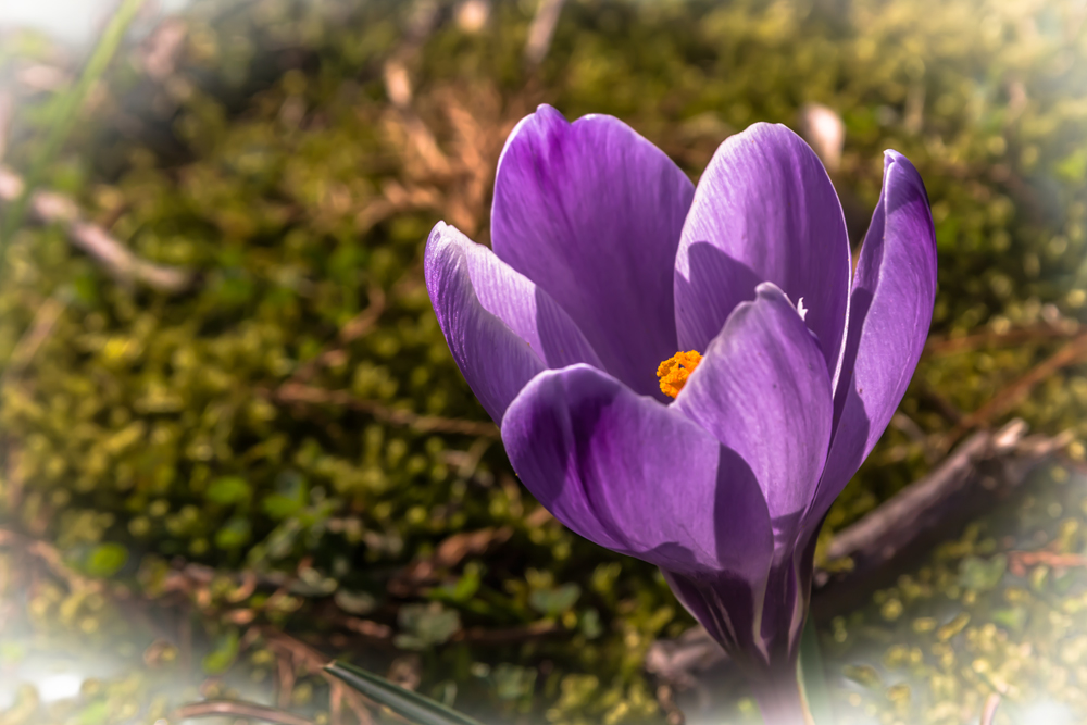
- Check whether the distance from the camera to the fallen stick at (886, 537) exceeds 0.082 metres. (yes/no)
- yes
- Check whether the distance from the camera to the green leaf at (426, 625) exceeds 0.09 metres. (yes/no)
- yes
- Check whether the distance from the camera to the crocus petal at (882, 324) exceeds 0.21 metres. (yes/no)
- no
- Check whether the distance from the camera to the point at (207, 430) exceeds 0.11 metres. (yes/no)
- yes
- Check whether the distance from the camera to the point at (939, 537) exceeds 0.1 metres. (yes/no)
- yes
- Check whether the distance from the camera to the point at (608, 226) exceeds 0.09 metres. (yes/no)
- yes
